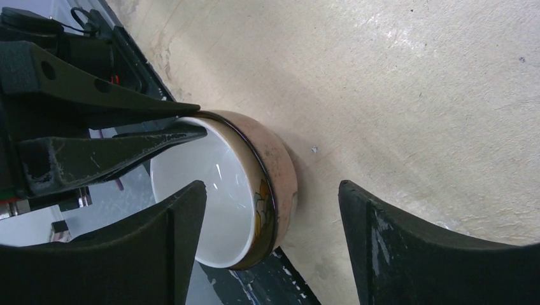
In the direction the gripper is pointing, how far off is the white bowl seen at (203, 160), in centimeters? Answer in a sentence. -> Counting only the direction the gripper points, the white bowl seen at (203, 160) is ahead of the jaw tips by 6.2cm.
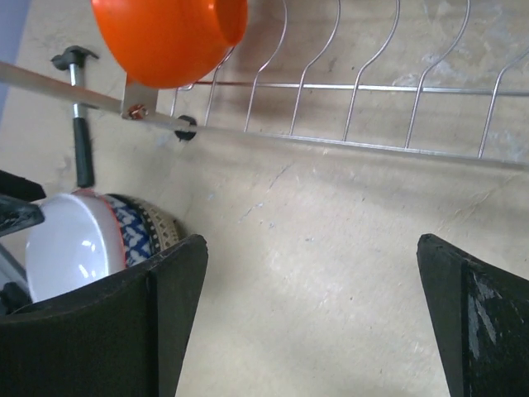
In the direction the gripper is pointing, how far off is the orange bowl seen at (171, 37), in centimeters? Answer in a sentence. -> Counting only the direction the gripper points, the orange bowl seen at (171, 37) is ahead of the jaw tips by 12.0cm.
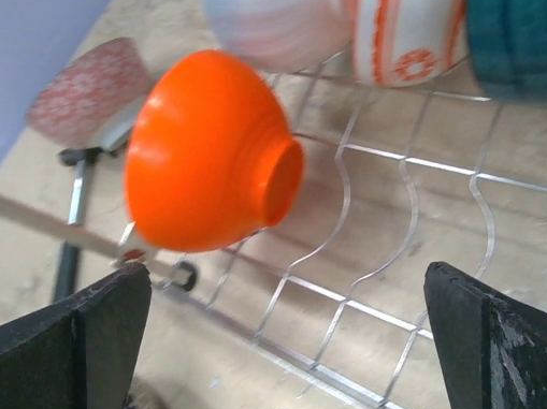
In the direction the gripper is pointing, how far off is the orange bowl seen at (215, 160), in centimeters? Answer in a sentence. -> Counting only the direction the gripper points, the orange bowl seen at (215, 160) is ahead of the jaw tips by 7.4cm.
